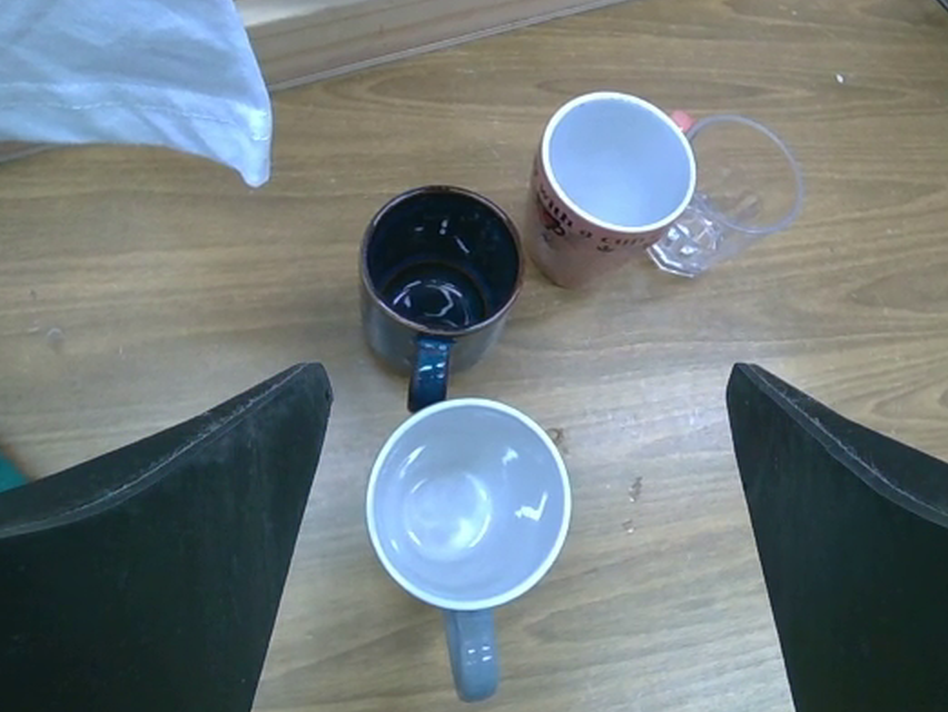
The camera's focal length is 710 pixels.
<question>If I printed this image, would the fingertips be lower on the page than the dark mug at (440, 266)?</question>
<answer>yes</answer>
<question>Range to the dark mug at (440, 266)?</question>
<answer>33.5 centimeters</answer>
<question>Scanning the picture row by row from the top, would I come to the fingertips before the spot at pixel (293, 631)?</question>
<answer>yes</answer>
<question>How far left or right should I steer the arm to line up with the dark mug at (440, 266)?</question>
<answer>4.8 centimeters left</answer>
